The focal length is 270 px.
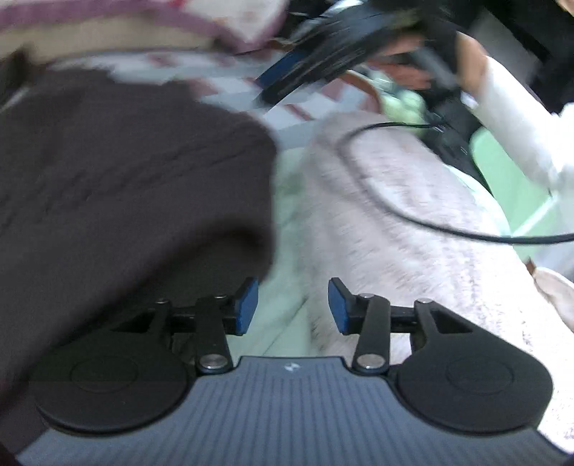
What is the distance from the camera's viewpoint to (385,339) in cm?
7.1

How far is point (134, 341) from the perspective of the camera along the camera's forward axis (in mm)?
63

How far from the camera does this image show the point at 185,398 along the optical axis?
4.7 cm

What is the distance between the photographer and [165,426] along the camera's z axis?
0.038 meters

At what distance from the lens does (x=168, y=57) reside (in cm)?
50.3

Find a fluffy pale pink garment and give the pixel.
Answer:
(398, 263)

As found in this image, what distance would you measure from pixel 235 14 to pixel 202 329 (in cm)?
73.6

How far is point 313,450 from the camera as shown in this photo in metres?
0.036

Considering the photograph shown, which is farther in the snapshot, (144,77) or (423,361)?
(144,77)

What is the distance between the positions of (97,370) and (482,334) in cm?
11.0

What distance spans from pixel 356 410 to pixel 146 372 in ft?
0.163

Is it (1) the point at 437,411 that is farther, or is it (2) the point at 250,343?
(2) the point at 250,343

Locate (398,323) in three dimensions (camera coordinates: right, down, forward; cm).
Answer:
(4.1, 3.8, 9.1)

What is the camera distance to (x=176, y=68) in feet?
1.615

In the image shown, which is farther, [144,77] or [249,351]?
[144,77]

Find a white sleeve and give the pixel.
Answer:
(509, 125)

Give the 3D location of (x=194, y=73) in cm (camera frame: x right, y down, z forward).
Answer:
(-21.6, -33.5, 51.1)

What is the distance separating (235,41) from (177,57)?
0.172 m

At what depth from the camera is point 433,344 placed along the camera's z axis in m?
0.063
